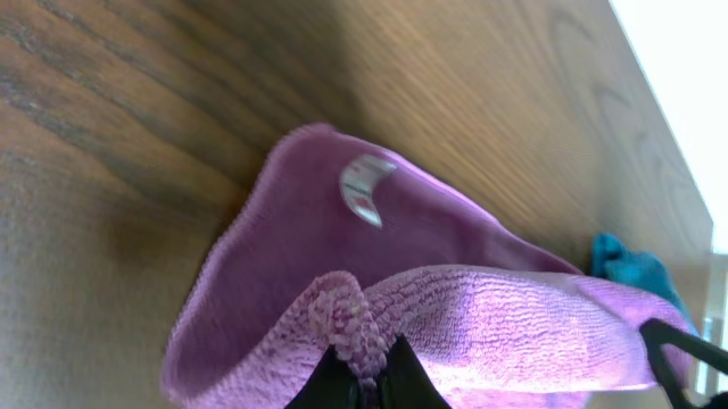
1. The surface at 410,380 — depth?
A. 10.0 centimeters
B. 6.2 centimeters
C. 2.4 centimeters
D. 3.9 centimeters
B
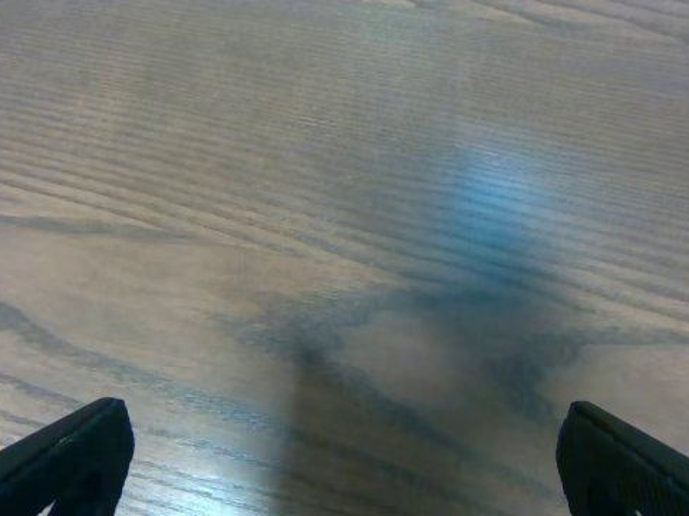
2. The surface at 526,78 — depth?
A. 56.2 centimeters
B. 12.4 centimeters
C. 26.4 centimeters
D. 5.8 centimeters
C
